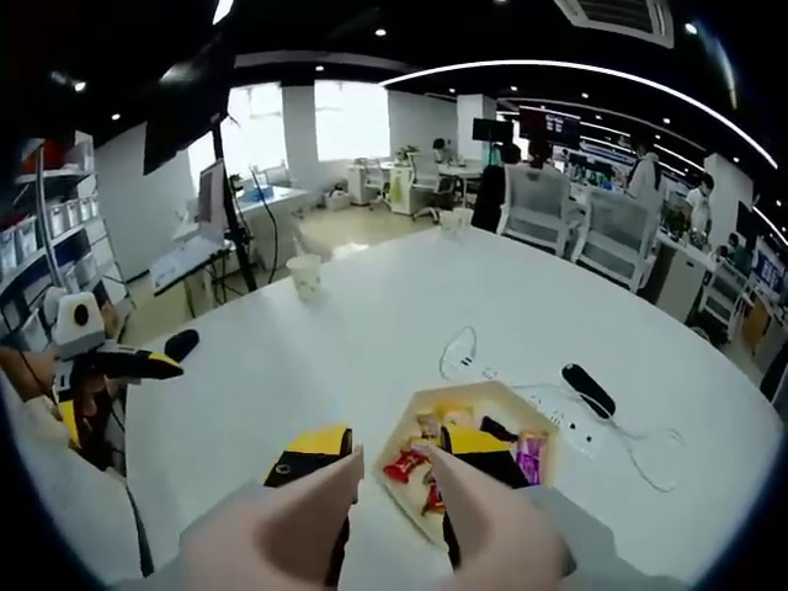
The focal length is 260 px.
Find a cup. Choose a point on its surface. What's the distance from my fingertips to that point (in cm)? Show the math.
Where the fingertips would meet: pixel (418, 412), depth ≈ 12.8 cm
Cup: pixel (304, 267), depth ≈ 51.3 cm
Forward = object depth − fingertip depth = 51.3 − 12.8 = 38.5 cm
Right of the fingertips ≈ -20.2 cm
Down from the fingertips ≈ -13.4 cm
Distance = √(forward² + right² + down²) = √(38.5² + (-20.2)² + (-13.4)²) = 45.5 cm
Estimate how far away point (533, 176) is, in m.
1.364
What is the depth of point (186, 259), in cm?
56.6
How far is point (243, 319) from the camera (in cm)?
49.3
